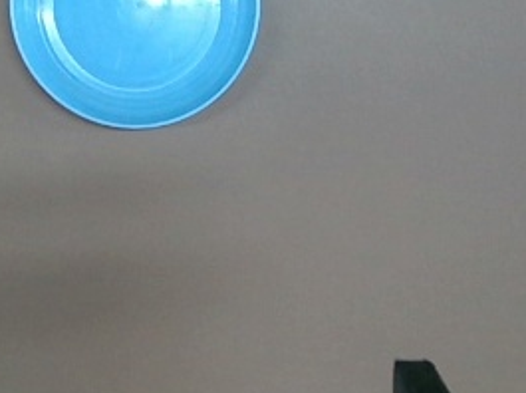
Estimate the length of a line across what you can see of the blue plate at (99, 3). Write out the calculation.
Physical span ~ 19.7 cm
Opposite edges: (10, 3), (259, 3)
Apparent span = 259 - 10 = 249 px
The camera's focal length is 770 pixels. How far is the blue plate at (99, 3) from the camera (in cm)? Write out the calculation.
Distance = focal length * physical span / apparent span = 770 * 19.7 / 249 = 60.9 cm
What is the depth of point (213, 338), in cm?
64.6
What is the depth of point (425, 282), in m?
0.651
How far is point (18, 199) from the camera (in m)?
0.635
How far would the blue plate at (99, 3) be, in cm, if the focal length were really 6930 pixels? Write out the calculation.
Distance = focal length * physical span / apparent span = 6930 * 19.7 / 249 = 548.3 cm
